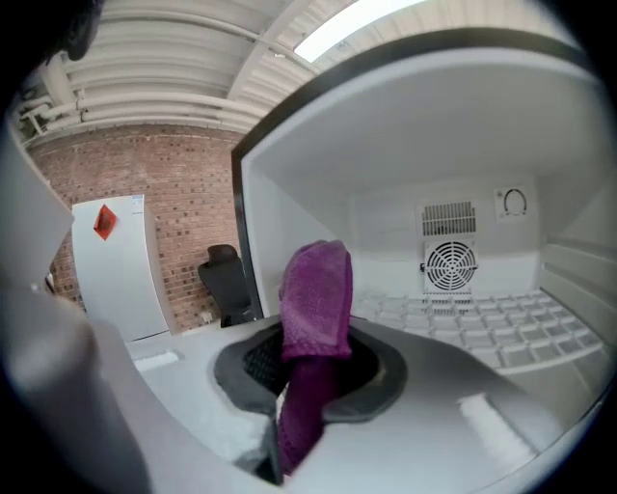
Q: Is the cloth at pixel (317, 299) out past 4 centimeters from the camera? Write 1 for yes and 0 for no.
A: 1
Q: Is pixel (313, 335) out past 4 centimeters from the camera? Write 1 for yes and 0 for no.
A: 1
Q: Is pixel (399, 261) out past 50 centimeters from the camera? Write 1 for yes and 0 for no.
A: 0
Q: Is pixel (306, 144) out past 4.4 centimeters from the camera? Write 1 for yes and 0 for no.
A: 1
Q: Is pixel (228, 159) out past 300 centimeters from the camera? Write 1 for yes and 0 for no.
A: 0
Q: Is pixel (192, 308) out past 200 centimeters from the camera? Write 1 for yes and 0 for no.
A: 0
